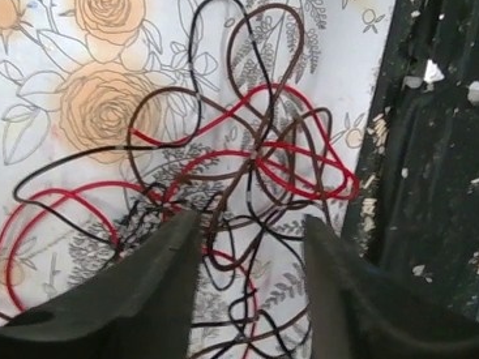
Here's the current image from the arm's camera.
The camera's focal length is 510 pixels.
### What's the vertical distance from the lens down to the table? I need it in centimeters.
20.8

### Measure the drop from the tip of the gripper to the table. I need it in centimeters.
7.0

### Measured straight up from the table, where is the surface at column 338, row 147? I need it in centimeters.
0.0

